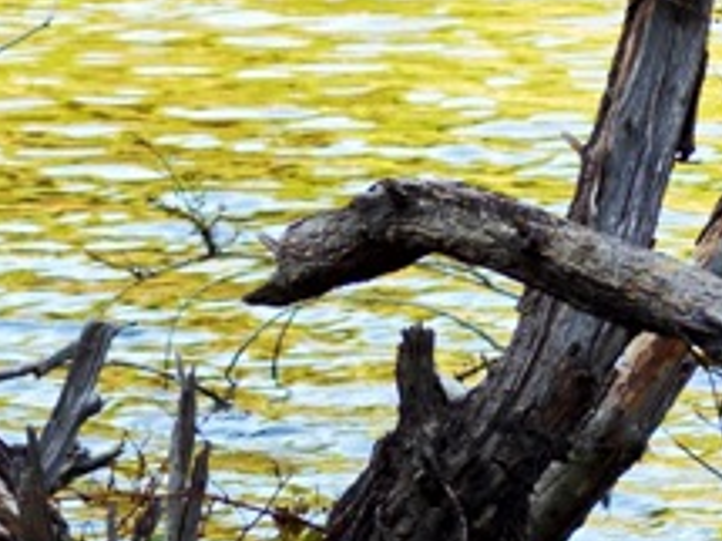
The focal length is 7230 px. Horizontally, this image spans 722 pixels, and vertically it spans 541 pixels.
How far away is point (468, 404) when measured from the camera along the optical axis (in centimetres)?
1276

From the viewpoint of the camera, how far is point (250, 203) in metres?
30.0

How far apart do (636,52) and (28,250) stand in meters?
15.3

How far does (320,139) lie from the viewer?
33166mm

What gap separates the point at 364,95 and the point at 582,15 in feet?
14.7

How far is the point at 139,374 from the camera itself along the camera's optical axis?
25.1 meters

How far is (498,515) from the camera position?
41.7 ft

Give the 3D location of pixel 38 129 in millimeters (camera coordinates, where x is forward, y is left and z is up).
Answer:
(34417, 1535, 672)

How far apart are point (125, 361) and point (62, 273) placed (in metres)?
2.94

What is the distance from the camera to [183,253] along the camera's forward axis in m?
28.2

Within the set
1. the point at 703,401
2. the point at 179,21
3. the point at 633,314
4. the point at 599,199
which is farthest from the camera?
the point at 179,21

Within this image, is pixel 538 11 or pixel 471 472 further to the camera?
pixel 538 11

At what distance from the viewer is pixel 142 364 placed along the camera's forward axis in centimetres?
2544

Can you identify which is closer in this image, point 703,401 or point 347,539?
point 347,539

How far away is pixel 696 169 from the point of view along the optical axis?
104 feet

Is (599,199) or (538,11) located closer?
(599,199)

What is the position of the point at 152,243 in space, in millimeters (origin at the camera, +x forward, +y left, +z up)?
(29178, 840, 108)

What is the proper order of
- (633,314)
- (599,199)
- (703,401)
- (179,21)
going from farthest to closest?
1. (179,21)
2. (703,401)
3. (599,199)
4. (633,314)

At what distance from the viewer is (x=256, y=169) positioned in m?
31.7

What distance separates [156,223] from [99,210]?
2.31 ft

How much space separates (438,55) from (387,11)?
2.72m

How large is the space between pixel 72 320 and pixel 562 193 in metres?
3.98

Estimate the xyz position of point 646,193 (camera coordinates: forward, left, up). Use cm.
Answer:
(1426, -56, 15)
